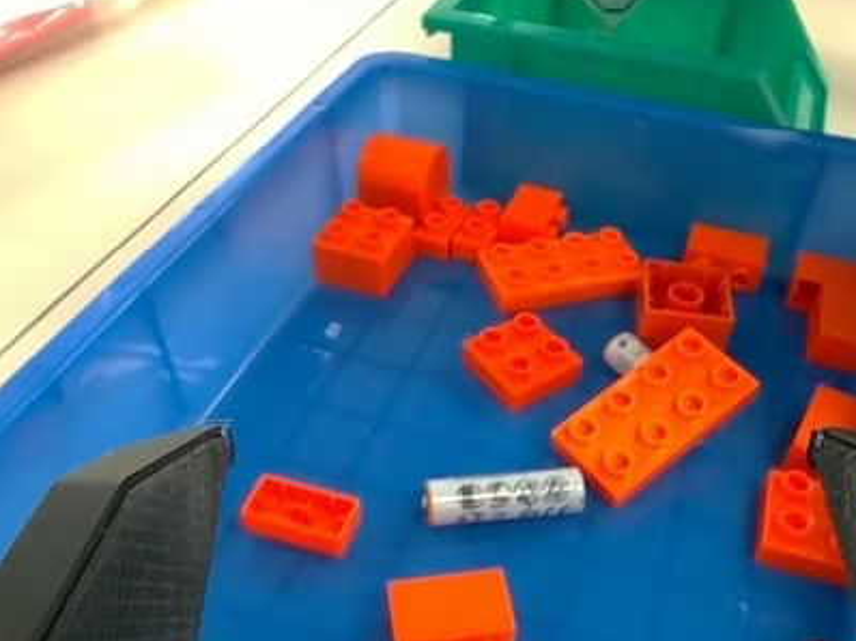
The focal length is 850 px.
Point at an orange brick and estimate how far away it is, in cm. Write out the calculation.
Pixel: (624, 439)
Endpoints: (626, 377), (685, 451)
Span in pixels = √((685 − 626)² + (451 − 377)²) = 95 px
Physical span ≈ 3.0 cm
Distance = focal length × physical span ÷ span in pixels = 850 × 3.0 ÷ 95 = 26.8 cm
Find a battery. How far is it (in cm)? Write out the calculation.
Pixel: (538, 493)
Endpoints: (424, 504), (583, 489)
Span in pixels = √((583 − 424)² + (504 − 489)²) = 160 px
Physical span ≈ 4.6 cm
Distance = focal length × physical span ÷ span in pixels = 850 × 4.6 ÷ 160 = 24.4 cm
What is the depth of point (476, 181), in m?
0.359
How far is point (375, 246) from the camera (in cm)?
31.0
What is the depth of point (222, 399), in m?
0.276
